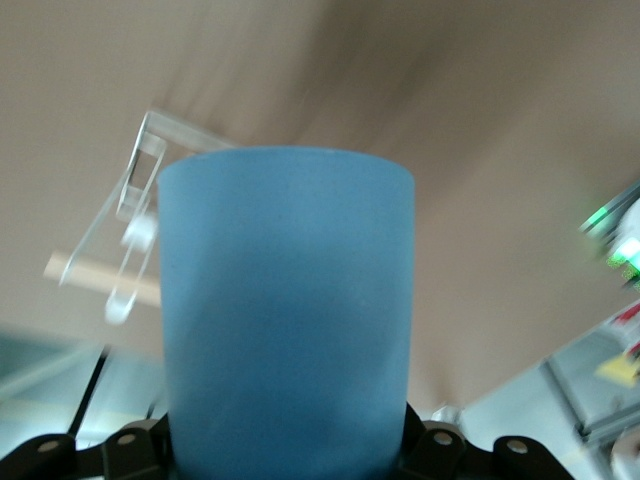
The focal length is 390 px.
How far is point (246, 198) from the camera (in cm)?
8.7
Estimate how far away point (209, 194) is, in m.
0.09
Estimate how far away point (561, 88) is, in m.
0.41
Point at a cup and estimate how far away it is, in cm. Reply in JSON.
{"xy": [287, 309], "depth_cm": 9.0}
